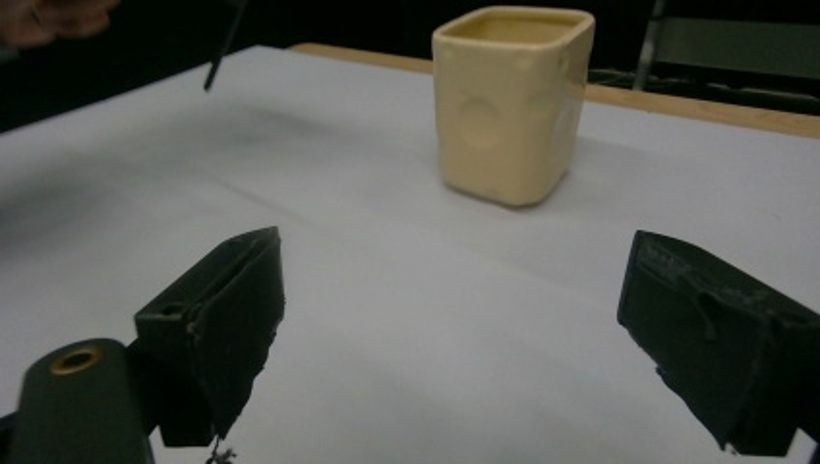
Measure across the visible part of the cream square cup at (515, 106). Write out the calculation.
True size ≈ 9.6 cm
Endpoints: (436, 106), (581, 106)
Size in the image = 581 - 436 = 145 px
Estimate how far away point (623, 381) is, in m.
0.190
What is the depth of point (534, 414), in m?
0.182
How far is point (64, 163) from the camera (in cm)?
41.7
